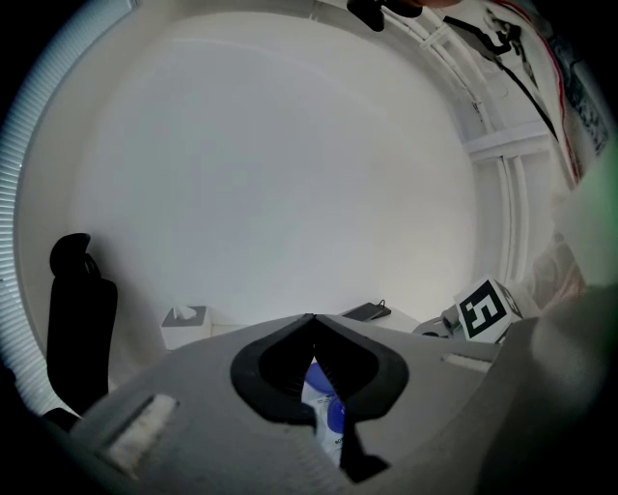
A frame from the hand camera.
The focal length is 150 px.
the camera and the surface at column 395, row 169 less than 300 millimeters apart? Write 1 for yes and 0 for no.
0
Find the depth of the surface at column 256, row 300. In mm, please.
434
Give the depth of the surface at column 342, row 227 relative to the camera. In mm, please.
498
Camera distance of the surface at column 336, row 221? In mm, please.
489
